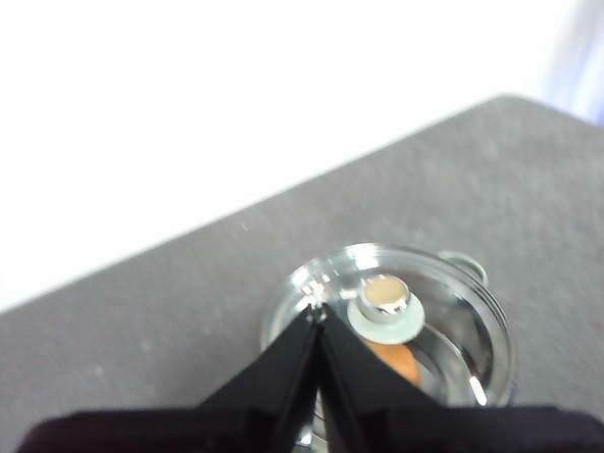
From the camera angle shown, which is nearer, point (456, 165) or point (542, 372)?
point (542, 372)

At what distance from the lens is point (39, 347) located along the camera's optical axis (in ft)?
2.215

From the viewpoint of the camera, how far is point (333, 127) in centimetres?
90.5

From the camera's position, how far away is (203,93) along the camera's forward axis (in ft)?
2.388

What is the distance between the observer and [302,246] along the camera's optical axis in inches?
30.56

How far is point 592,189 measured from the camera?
805mm

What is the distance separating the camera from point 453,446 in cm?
5.2

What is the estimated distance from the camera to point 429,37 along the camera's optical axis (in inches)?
36.07

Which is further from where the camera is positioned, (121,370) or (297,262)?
(297,262)

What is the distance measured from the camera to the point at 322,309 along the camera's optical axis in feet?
0.442

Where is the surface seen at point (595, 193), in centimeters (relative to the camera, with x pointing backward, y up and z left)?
(-79.4, 5.8, -51.0)

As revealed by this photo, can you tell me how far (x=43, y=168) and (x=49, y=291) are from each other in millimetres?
217

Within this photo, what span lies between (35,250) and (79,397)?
244mm

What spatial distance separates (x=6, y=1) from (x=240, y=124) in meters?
0.355

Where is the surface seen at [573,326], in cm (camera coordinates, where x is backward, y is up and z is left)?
(-59.1, -13.0, -35.1)

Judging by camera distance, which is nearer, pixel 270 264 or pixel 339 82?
pixel 270 264

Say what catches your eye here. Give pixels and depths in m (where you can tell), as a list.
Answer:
- lid (392, 320): 0.415 m
- orange-brown potato (398, 361)

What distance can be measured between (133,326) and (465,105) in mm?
866
